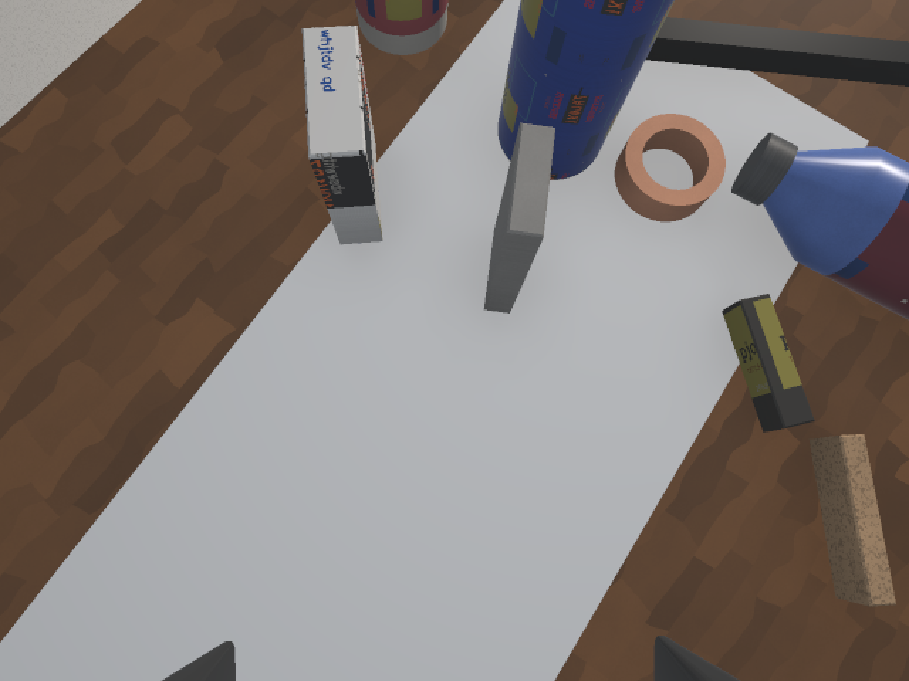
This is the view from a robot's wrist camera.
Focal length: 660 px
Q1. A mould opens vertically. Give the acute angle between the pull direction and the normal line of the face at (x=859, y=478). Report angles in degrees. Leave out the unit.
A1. 0

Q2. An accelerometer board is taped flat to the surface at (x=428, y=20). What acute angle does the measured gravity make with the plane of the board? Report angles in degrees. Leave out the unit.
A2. 0

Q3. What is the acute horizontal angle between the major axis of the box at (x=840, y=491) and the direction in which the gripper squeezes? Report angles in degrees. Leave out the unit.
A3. 88

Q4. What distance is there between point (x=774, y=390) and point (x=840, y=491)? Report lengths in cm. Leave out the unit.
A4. 5.0

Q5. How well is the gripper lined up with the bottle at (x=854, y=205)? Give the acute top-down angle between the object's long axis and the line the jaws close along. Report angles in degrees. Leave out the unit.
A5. 30

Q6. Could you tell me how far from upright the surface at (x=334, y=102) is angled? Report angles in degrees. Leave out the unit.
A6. 90

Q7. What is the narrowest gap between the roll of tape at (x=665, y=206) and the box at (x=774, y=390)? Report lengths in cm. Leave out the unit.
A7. 5.0

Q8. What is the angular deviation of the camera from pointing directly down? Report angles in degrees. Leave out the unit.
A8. 13

